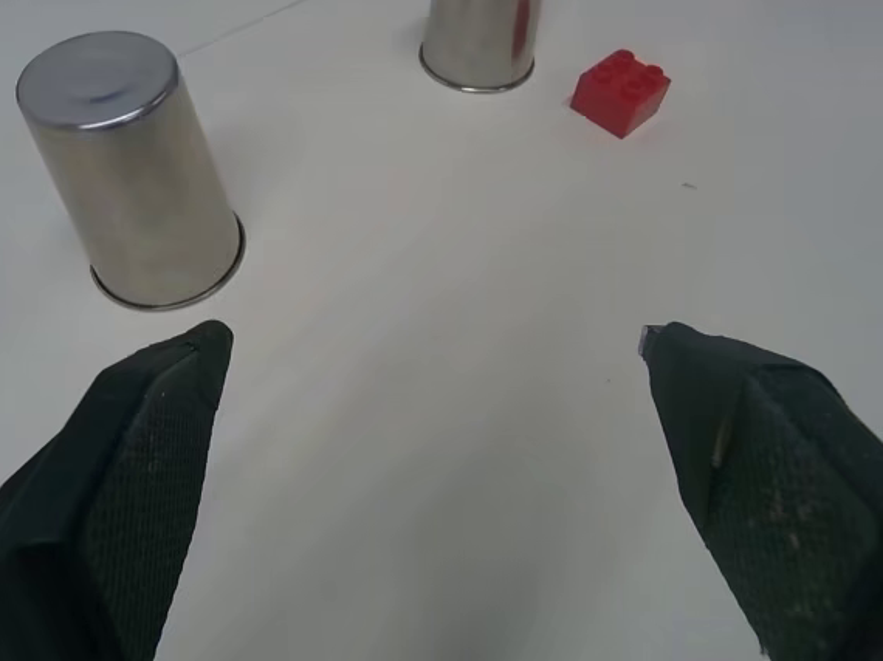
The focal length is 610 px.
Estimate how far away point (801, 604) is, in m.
0.064
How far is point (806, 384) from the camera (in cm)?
7.0
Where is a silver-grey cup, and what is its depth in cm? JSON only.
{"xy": [103, 99], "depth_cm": 18.1}
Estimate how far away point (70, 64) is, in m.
0.188
